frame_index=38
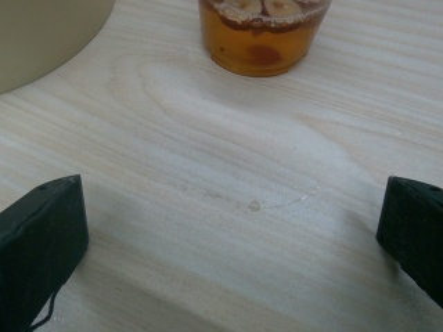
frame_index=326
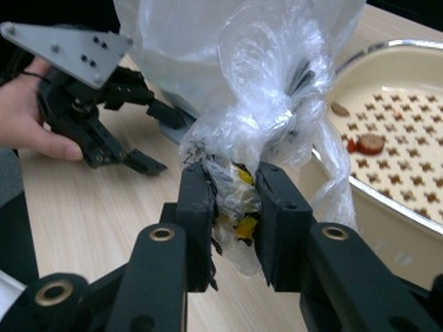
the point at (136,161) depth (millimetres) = 281
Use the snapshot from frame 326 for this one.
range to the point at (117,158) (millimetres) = 274
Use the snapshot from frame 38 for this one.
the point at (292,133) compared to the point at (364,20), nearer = point at (292,133)
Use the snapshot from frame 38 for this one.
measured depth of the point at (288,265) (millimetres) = 93
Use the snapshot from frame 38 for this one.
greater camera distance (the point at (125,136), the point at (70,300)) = point at (125,136)
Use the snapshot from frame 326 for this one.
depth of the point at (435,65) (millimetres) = 215
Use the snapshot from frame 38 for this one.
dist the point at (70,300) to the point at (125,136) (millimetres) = 58
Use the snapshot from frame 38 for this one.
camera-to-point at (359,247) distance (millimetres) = 97
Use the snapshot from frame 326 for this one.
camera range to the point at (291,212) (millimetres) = 76
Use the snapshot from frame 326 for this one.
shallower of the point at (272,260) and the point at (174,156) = point at (272,260)
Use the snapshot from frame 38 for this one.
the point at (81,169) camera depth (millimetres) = 104
